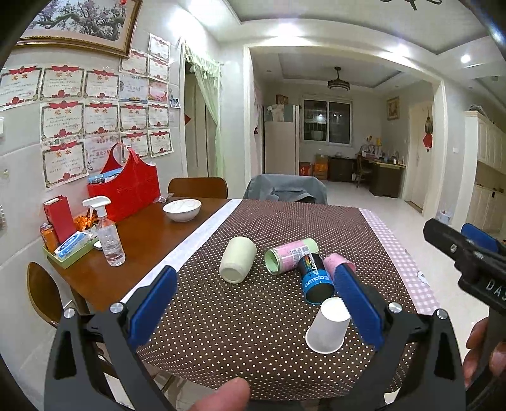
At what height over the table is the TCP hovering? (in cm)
23.6 centimeters.
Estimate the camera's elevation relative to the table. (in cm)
31.6 centimeters.
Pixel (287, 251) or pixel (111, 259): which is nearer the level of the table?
Pixel (111, 259).
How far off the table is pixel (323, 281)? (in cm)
5.9 centimeters.
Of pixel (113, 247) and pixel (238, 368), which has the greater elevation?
Pixel (113, 247).
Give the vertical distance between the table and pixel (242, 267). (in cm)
4.9 centimeters.
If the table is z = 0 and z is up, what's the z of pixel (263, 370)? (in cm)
0.0 centimeters.
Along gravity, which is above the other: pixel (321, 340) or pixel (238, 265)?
Pixel (238, 265).
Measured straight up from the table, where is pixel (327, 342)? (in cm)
2.9 centimeters.
